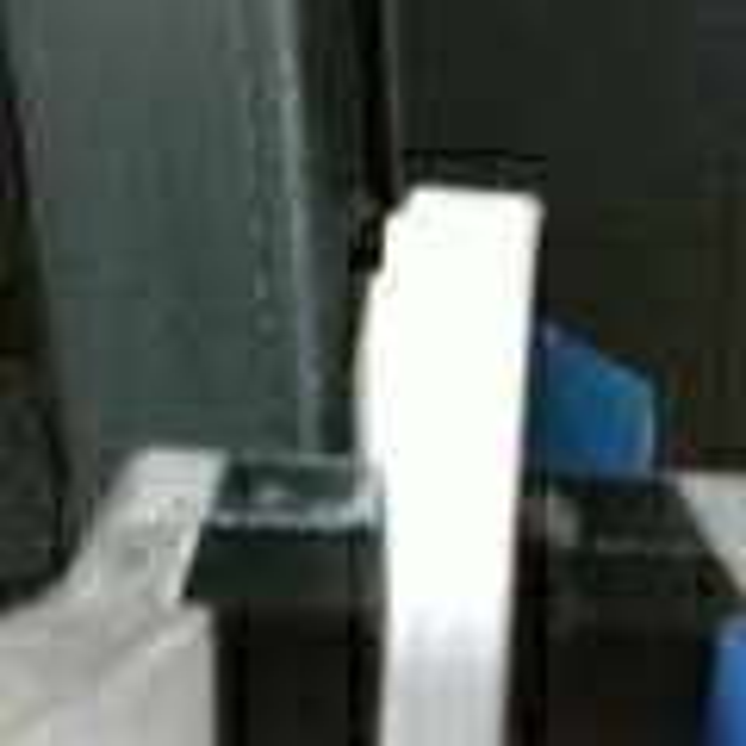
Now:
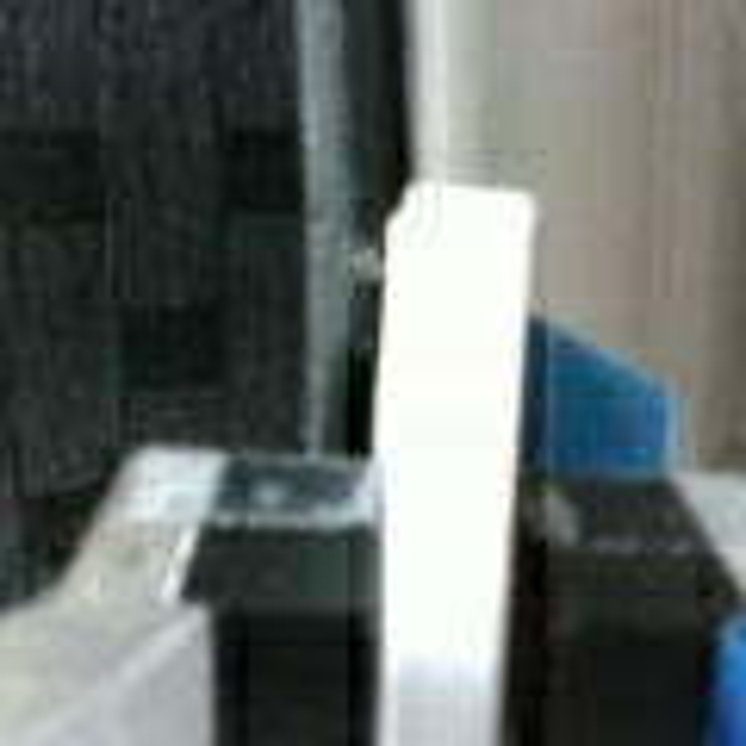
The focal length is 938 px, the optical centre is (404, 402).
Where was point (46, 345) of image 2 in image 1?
out of view
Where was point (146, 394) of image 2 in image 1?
out of view
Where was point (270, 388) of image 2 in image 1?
out of view
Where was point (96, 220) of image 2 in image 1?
out of view
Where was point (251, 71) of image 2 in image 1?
out of view
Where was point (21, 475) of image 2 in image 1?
out of view
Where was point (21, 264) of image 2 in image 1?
out of view
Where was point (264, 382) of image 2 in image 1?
out of view
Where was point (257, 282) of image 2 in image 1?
out of view
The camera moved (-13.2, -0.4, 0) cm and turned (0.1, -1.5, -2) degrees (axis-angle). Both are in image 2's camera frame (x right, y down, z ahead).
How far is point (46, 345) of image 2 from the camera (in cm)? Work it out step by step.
In image 1: out of view, so can't triangulate
Depth by eye ≈ 30.8 cm
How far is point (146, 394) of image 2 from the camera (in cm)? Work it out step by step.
In image 1: out of view, so can't triangulate
Depth by eye ≈ 32.7 cm
